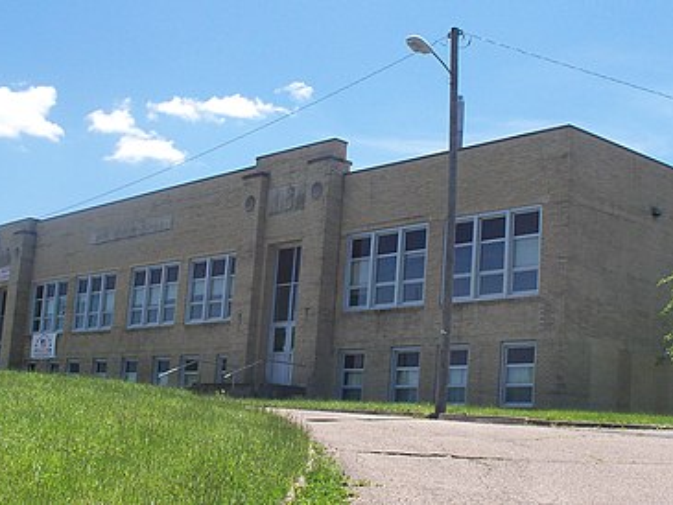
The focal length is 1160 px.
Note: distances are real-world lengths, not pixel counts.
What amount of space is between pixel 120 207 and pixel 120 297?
3.79 meters

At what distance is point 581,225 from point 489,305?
3106 mm

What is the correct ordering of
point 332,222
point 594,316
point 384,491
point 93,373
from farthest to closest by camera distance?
point 93,373 > point 332,222 > point 594,316 > point 384,491

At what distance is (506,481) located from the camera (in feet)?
33.7

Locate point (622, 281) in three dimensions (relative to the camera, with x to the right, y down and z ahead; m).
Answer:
(7.35, 0.74, 30.17)

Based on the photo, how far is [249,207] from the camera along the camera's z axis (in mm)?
38640

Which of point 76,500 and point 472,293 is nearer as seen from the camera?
point 76,500

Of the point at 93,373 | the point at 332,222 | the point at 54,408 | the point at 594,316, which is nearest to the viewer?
the point at 54,408

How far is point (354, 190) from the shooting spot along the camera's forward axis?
35.1 metres

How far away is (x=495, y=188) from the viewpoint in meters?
30.7

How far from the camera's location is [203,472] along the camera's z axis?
8.77m

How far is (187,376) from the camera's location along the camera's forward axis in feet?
132

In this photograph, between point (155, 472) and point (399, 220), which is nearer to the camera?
point (155, 472)

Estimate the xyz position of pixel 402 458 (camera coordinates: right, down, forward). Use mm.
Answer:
(677, 2101, 11899)

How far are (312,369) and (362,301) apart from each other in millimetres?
2487

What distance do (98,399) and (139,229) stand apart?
1176 inches

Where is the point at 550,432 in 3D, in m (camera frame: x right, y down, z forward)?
(3.03, 2.55, 16.60)

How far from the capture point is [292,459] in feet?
33.7

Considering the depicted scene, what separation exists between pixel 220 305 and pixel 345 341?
705 centimetres

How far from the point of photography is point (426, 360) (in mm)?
31294

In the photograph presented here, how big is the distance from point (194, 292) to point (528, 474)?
30.8 metres

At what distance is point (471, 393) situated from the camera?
98.4 ft

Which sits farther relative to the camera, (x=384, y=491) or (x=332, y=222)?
(x=332, y=222)
